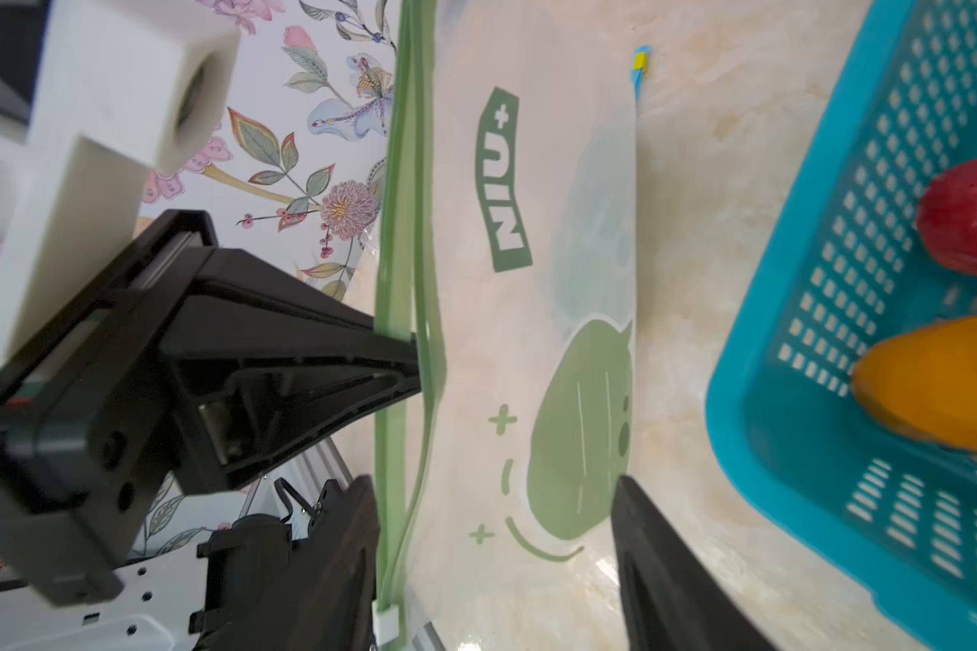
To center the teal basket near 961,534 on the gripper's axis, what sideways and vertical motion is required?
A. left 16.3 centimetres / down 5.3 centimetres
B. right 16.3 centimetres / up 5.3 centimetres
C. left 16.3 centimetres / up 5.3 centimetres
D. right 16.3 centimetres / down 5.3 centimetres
D

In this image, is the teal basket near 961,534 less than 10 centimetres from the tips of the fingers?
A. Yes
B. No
B

